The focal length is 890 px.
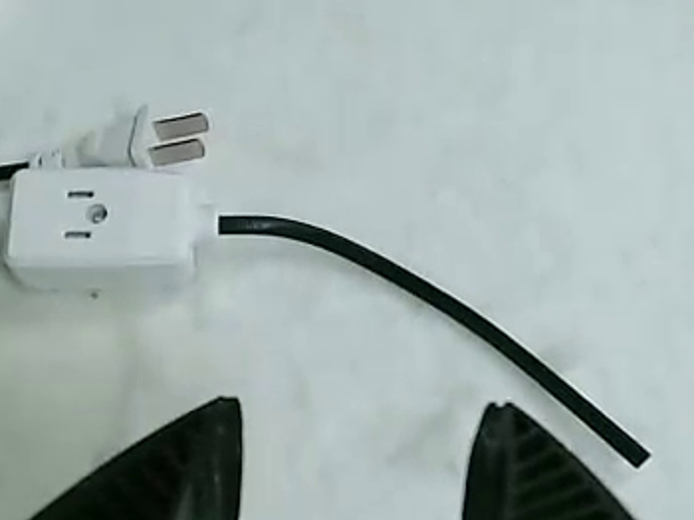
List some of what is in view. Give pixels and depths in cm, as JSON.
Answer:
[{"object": "white socket", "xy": [102, 227], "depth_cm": 22.9}, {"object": "loose two-prong plug", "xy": [147, 137], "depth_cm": 25.7}]

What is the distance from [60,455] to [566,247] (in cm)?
14.6

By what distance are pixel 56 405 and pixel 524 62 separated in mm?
167

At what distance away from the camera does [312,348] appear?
0.774ft

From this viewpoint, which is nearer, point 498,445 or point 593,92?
point 498,445

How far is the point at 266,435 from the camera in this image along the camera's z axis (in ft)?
0.74

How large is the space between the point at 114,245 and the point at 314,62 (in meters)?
0.09

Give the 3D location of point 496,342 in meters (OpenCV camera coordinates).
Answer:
(0.039, 0.021, 0.233)

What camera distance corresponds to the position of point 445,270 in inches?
9.67

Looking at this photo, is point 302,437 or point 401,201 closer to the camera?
point 302,437

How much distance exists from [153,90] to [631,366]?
0.515ft

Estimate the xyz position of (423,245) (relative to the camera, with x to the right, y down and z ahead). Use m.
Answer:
(0.021, -0.004, 0.249)

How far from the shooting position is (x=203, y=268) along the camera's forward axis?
24.5cm

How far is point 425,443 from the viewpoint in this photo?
0.23 m

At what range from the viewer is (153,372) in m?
0.23

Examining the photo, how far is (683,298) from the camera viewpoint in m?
0.24

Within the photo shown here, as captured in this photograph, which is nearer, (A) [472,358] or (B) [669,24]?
(A) [472,358]

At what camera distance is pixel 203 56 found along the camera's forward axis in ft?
0.90
